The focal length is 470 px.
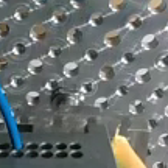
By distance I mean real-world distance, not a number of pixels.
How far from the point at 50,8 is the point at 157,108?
0.280ft

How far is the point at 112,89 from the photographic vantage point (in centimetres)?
27.0

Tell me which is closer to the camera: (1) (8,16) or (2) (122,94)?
(1) (8,16)

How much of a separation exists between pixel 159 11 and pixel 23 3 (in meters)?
0.07

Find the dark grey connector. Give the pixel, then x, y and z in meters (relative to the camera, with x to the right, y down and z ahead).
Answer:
[33,157], at (-0.012, 0.018, 0.115)

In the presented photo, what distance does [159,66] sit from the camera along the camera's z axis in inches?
10.44

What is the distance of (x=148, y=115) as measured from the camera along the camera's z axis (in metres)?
0.28

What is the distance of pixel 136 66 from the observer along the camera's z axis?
0.869ft

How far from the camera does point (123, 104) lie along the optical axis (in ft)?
0.90

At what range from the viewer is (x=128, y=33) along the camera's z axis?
10.08 inches

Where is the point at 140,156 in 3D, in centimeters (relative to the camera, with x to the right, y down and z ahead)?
(3.4, 4.4, 29.1)

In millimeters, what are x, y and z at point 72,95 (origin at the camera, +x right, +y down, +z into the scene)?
(-7, 7, 268)

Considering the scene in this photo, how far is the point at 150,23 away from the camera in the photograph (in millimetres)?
254

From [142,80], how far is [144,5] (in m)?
0.04

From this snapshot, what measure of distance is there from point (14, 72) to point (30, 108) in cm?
2.5

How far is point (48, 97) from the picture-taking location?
270 millimetres
